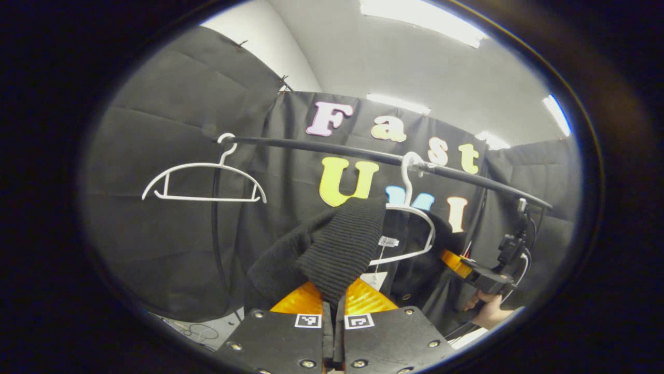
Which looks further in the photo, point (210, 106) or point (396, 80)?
point (396, 80)

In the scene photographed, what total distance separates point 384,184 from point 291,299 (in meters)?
0.915

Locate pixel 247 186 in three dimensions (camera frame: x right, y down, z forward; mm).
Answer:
(-591, -22, 1078)

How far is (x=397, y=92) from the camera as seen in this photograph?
2.242 m

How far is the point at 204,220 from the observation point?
2.529 feet

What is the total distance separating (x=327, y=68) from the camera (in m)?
2.025

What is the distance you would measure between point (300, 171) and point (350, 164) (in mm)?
310

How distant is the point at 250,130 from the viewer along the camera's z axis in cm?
100.9

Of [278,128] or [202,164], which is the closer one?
[202,164]

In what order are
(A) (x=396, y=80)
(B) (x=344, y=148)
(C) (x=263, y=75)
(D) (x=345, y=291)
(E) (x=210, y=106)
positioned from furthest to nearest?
(A) (x=396, y=80) > (C) (x=263, y=75) > (E) (x=210, y=106) > (B) (x=344, y=148) > (D) (x=345, y=291)

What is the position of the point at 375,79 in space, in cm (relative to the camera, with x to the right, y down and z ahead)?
(74.3, -204.4, 208.3)

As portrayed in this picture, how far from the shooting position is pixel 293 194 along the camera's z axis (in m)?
1.002

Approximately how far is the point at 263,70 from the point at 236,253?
162.2cm

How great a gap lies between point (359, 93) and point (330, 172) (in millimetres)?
2613

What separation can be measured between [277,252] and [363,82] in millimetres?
3081

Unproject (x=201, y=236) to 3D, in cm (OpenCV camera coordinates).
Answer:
(-79.2, 32.7, 74.4)

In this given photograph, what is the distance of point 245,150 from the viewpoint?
3.249 feet

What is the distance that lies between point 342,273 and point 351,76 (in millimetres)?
3029

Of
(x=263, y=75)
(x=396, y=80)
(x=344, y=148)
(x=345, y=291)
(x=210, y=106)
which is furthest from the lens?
(x=396, y=80)

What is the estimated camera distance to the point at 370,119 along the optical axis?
98.6 cm

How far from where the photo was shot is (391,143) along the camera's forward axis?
0.945m

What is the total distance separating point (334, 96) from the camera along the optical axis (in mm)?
1057

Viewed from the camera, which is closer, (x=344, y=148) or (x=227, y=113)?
(x=344, y=148)
